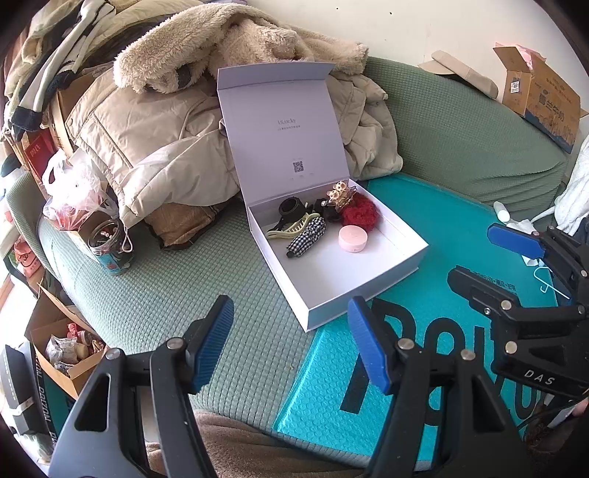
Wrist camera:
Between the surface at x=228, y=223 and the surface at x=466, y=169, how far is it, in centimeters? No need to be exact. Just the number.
70
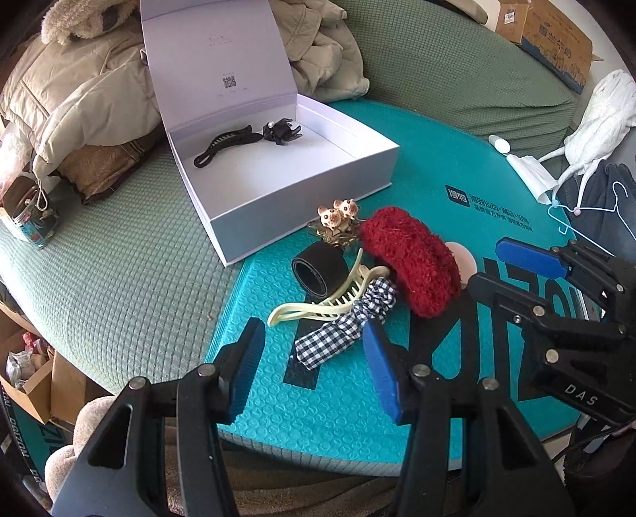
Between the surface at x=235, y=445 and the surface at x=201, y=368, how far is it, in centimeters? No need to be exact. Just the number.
12
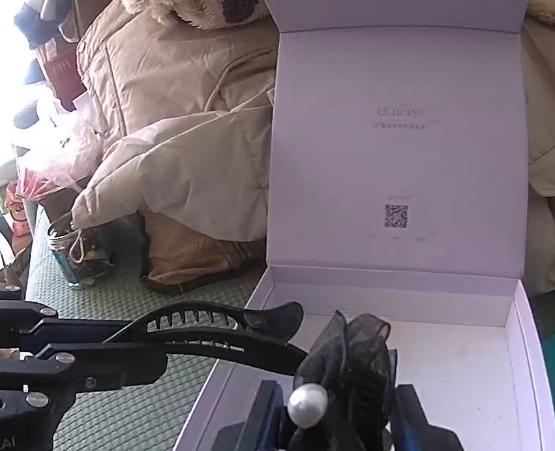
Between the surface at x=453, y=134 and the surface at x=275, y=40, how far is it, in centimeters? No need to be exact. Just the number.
23
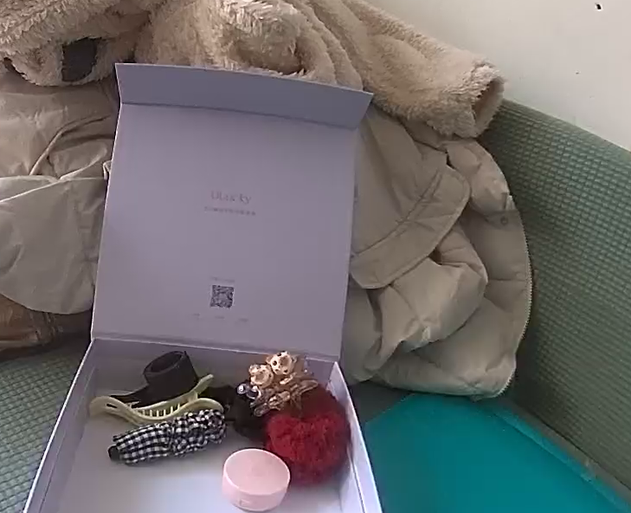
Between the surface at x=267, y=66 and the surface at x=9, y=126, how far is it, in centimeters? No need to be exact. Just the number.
25
